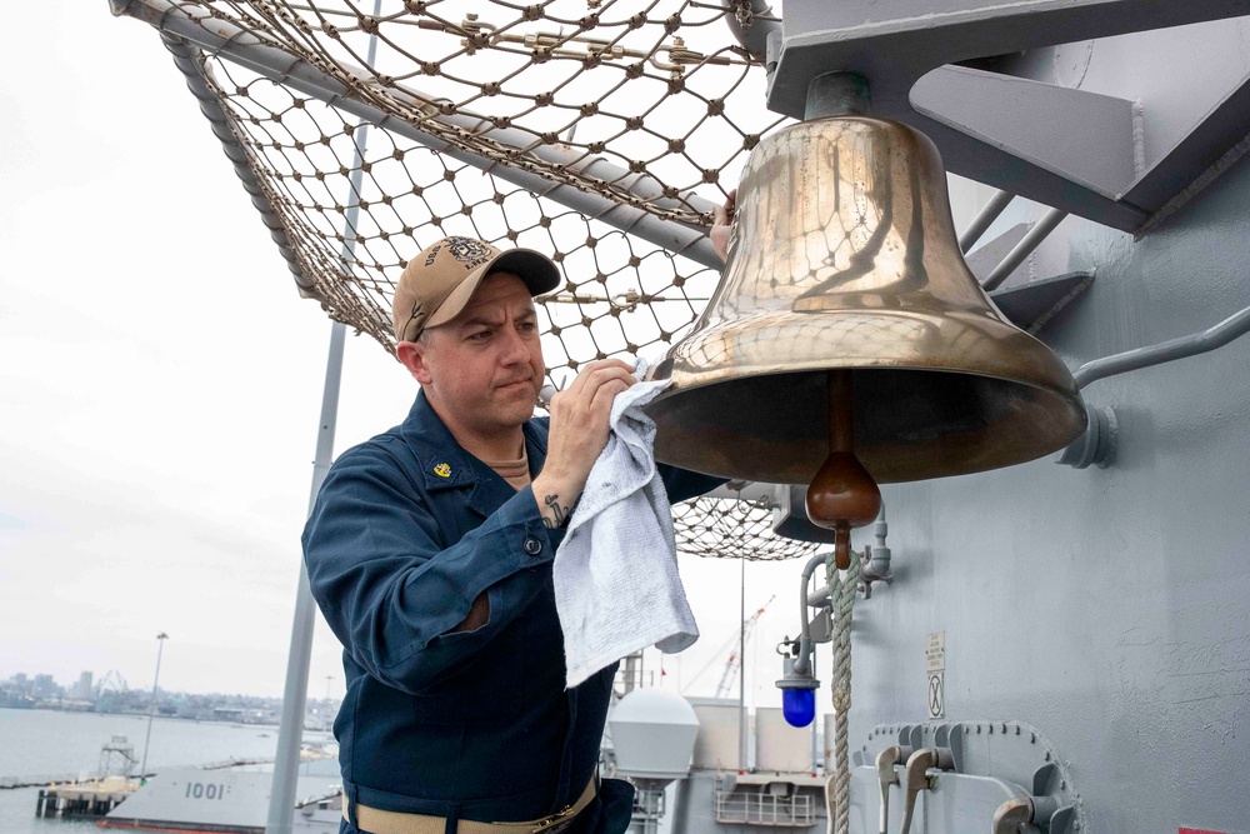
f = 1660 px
In this picture, how far from the camera is the white cloth rag near (621, 552)? Roughly is fine.

1.7m

Does the gap between the lens and the tan baseball cap near (459, 280) exceed 1m? Answer yes or no.

yes

Can you tell how far pixel (1111, 298) is from the camera? Roughly is fine.

2.2m

